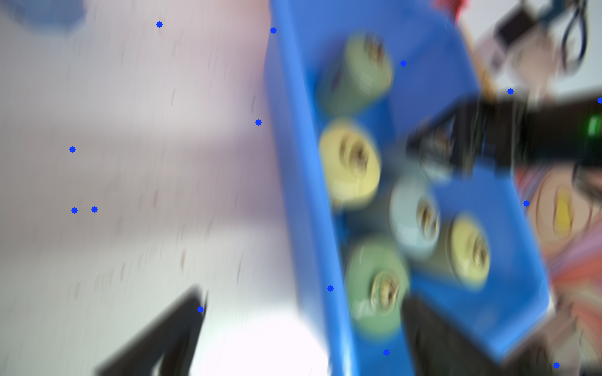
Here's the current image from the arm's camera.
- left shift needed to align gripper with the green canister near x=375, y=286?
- no
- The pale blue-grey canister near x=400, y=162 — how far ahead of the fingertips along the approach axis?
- ~209 mm
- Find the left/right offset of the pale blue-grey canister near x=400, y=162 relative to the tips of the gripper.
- right 135 mm
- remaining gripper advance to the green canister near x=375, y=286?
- ~67 mm
